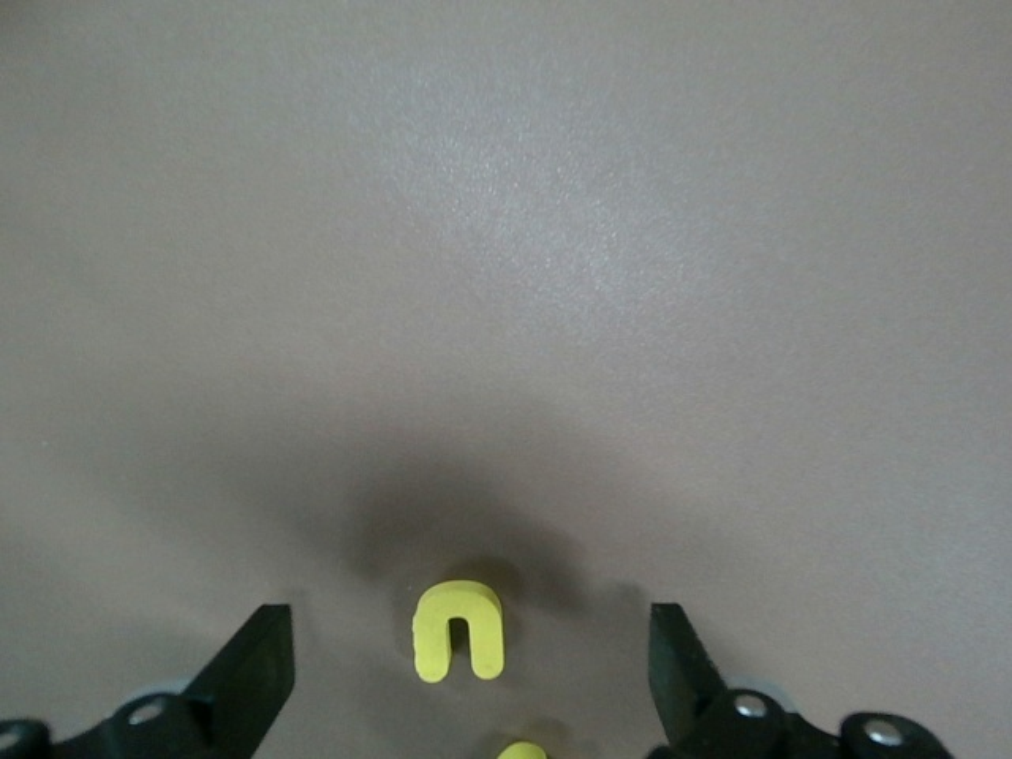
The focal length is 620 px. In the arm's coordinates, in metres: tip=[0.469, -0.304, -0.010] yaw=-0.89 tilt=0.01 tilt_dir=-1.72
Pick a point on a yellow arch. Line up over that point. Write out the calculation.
Yellow arch: pixel (459, 600)
Spot straight below the gripper: (472, 618)
Offset right in the image: about -0.004 m
Offset up in the image: about 0.007 m
Image right, in the arm's axes = (cos(yaw), sin(yaw)) = (cos(-0.89), sin(-0.89)) = (0.629, -0.777)
Image up, in the arm's axes = (-sin(yaw), cos(yaw)) = (0.777, 0.629)
Move = offset right * image right + offset up * image up = -0.004 * (0.629, -0.777) + 0.007 * (0.777, 0.629) = (0.003, 0.008) m
New position = tip + move = (0.469, -0.304) + (0.003, 0.008) = (0.472, -0.296) m
Distance to move = sqrt(0.003^2 + 0.008^2) = 0.009 m
Lined up already (within 0.02 m)? 0.009 < 0.02, so yes
